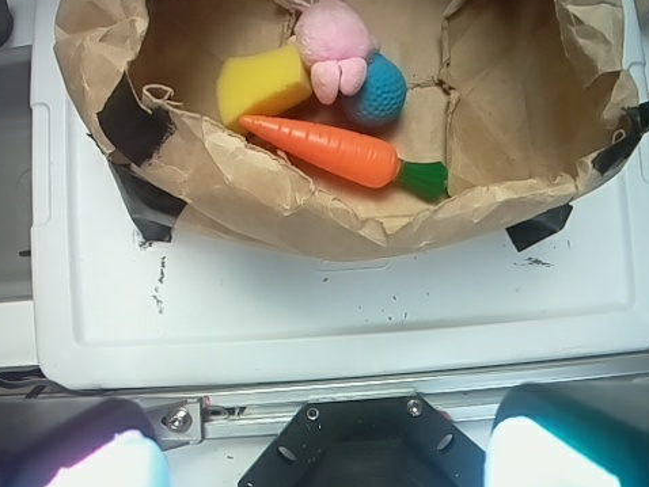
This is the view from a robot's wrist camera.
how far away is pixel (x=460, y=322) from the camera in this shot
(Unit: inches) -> 11.0 in, roughly.
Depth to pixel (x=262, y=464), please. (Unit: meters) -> Depth: 0.261 m.
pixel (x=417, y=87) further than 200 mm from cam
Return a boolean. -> True
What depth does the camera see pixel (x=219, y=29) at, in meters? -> Looks like 0.293 m.
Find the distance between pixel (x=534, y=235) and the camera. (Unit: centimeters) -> It's roughly 28.2 cm from the lens.
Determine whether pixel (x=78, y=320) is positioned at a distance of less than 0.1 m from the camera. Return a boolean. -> False
